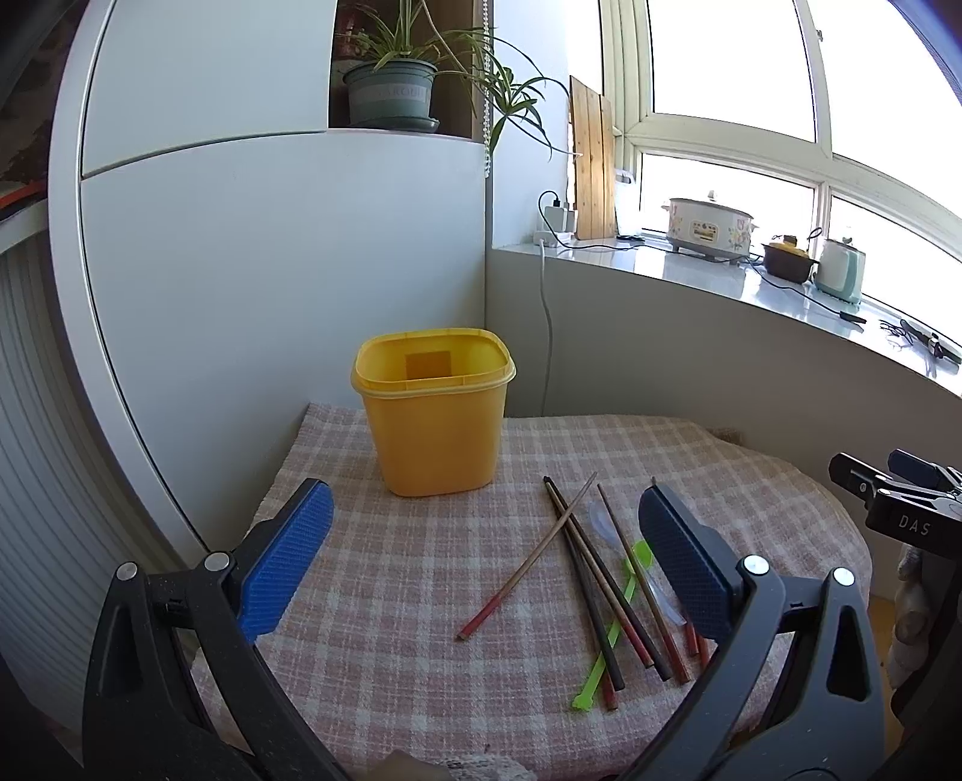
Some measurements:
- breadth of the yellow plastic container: 12.1cm
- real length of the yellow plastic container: 17.2cm
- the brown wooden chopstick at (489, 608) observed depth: 25.1cm
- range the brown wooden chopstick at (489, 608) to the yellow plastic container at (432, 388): 18.4cm
